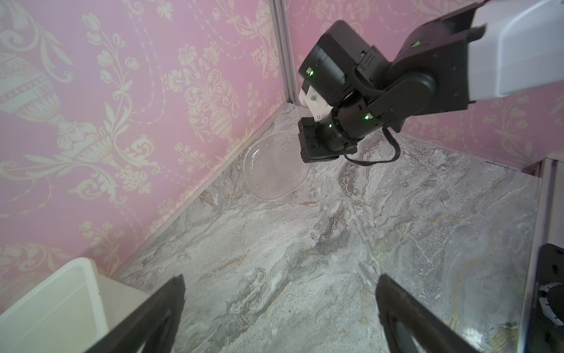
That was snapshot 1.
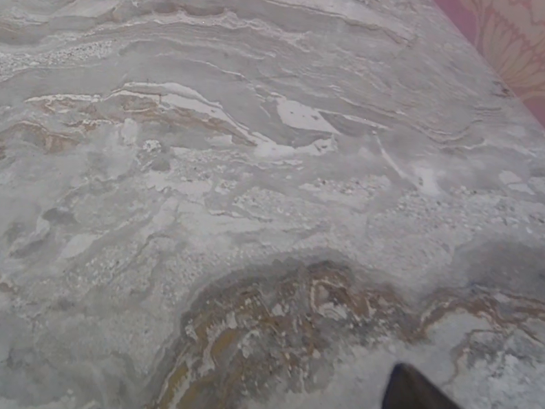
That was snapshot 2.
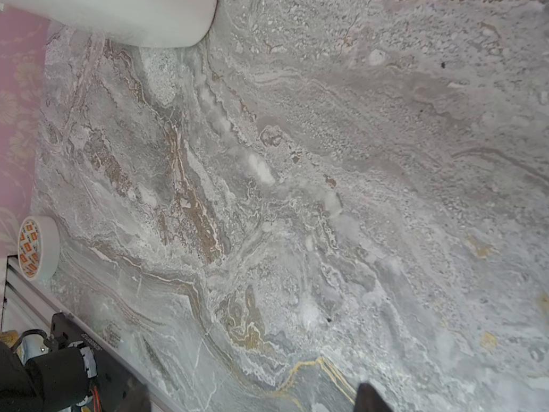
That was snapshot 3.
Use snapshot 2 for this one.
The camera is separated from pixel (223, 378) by 19.1 centimeters.
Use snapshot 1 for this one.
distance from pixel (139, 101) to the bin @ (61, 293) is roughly 37.0 centimeters
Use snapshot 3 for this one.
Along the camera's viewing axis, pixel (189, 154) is 34.4 centimeters out.
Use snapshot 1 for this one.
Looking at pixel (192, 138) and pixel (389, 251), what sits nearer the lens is pixel (389, 251).
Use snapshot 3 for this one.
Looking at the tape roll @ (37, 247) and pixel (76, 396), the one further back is the tape roll @ (37, 247).
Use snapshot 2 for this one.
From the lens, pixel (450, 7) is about 44.3 centimeters away.
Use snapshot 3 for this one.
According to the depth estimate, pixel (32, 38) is 57.5 centimeters from the camera.
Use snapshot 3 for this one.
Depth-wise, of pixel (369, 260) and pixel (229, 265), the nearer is pixel (369, 260).
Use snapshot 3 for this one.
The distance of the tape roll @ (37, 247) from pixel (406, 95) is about 51.9 centimeters.
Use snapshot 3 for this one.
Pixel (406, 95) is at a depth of 23.3 centimeters.
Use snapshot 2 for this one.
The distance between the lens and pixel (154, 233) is 21.4 centimeters.
